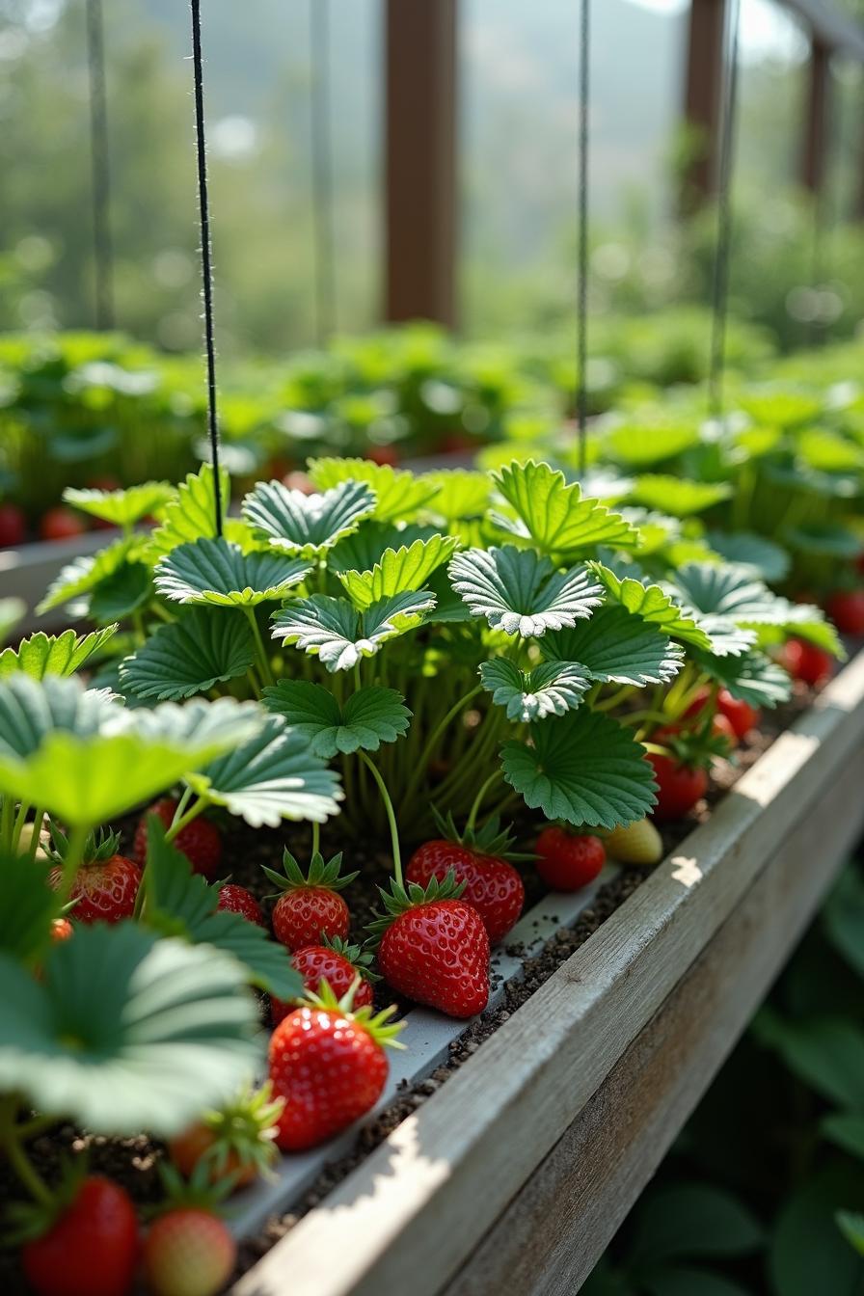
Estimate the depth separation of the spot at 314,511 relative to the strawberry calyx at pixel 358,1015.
~0.127 m

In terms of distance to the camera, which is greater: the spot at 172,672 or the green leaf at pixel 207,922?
the spot at 172,672

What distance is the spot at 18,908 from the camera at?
~0.422 m

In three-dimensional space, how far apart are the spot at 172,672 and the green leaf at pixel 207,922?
~0.123 m

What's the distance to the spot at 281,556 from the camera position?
~0.575 m

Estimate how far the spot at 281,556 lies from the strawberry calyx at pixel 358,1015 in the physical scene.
~0.166 m

